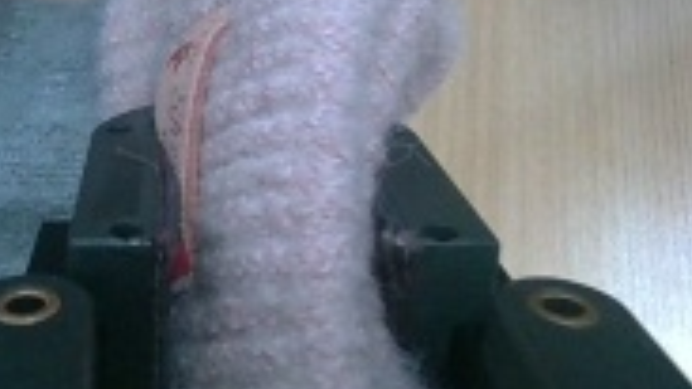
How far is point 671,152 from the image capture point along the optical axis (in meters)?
0.260

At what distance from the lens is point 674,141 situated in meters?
0.261

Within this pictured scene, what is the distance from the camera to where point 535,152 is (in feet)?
0.866

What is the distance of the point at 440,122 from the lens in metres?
0.272

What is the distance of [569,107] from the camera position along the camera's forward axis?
269 mm

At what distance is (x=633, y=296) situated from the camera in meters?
0.244

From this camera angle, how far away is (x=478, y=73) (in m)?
0.277

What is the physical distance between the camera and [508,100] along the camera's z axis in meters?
0.273
